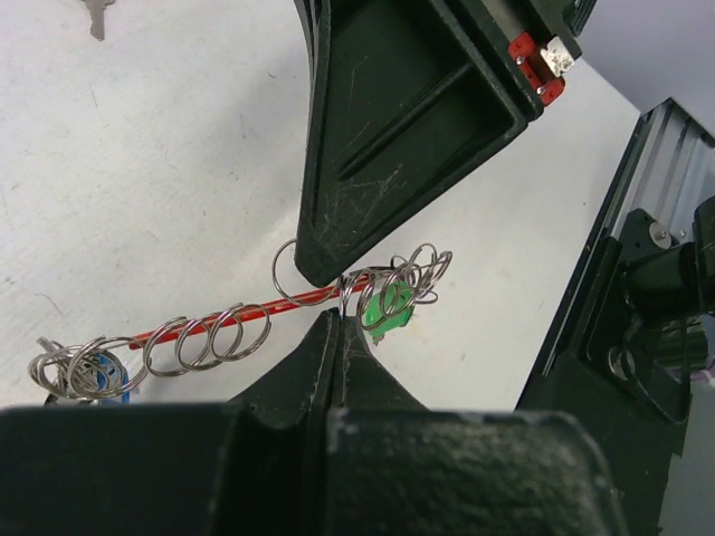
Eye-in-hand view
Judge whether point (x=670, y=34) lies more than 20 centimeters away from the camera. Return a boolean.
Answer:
True
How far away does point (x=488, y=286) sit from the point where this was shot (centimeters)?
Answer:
Close to 36.4 centimeters.
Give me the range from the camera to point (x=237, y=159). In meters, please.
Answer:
Approximately 0.319 meters.
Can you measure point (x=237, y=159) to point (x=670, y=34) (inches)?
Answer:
My estimate is 20.7 inches.
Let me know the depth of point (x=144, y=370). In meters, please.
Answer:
Around 0.248 meters.
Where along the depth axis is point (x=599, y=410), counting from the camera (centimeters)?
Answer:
36.3 centimeters.
